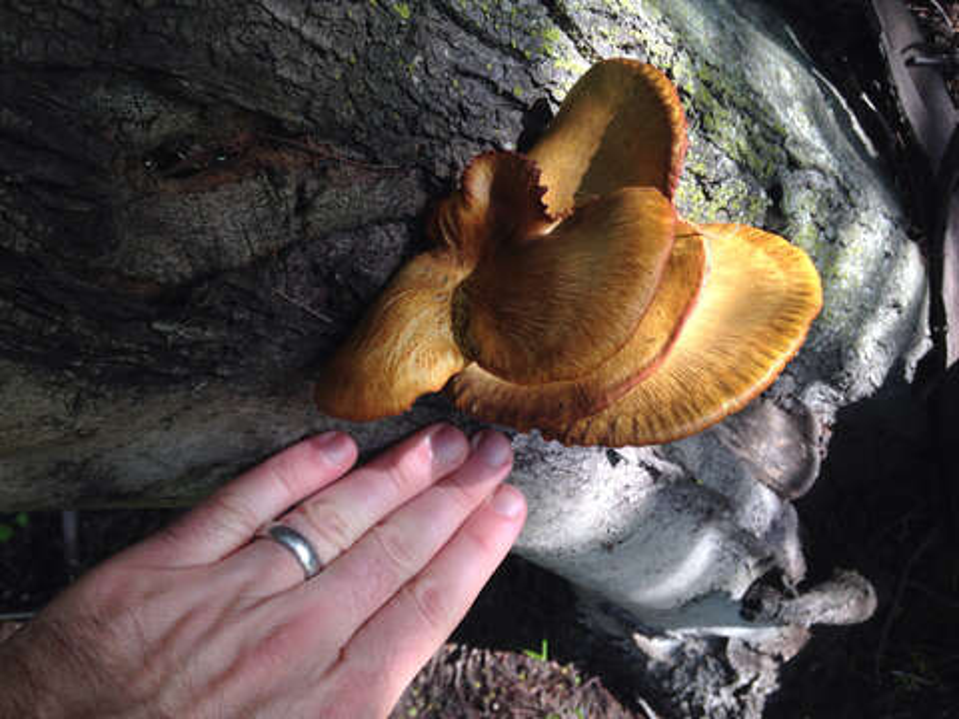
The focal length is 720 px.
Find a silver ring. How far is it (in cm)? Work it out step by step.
Pixel: (294, 546)
Edges: (268, 524), (322, 568)
Size in the image = sqrt((322 - 268)^2 + (568 - 524)^2) = 70 px
True size: about 2.5 cm
Distance = focal length * true size / size in the image = 720 * 2.5 / 70 = 25.7 cm
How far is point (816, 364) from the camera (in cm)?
29.6
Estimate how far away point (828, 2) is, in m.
0.316
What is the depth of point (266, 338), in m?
0.199
